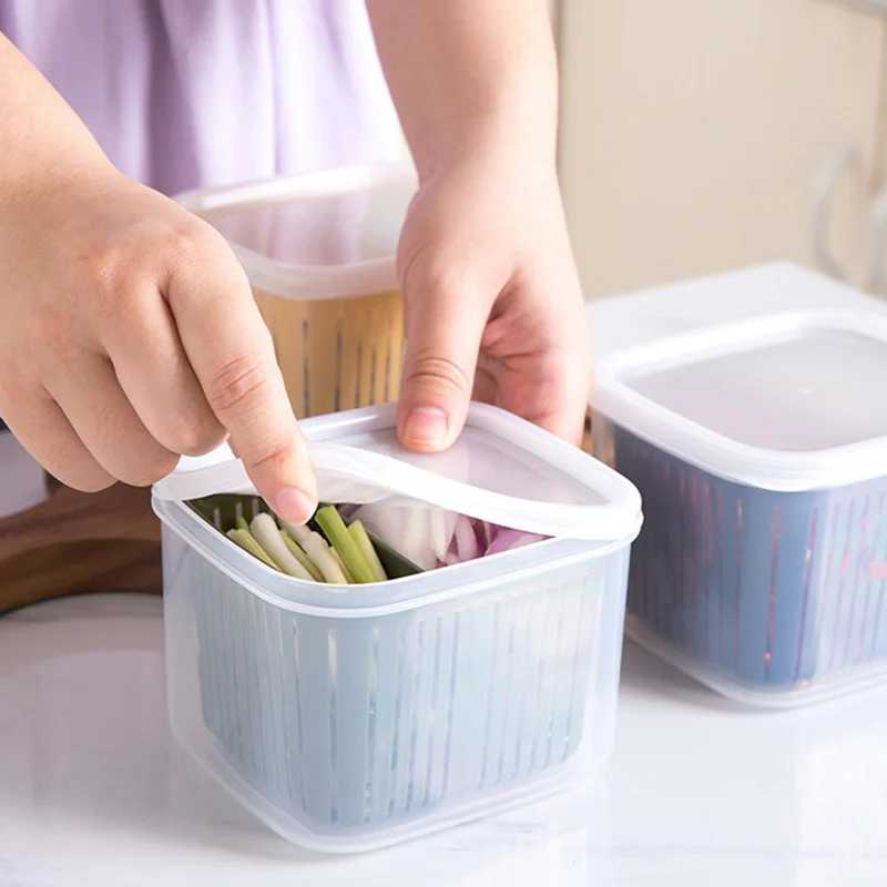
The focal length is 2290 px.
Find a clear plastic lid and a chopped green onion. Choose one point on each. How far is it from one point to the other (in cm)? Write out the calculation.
Clear plastic lid: pixel (447, 480), depth ≈ 66.1 cm
Chopped green onion: pixel (344, 544), depth ≈ 67.2 cm
Difference in the image plane ≈ 3.6 cm
Depth difference = 67.2 - 66.1 = 1.1 cm
Total distance = √(difference in the image plane² + depth difference²) = √(3.6² + 1.1²) = 3.8 cm
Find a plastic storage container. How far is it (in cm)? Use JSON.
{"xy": [404, 644], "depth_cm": 64.6}
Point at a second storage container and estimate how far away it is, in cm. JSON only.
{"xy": [323, 276], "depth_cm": 83.7}
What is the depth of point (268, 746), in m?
0.67
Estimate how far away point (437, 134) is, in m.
0.83
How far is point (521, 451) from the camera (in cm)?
72.0
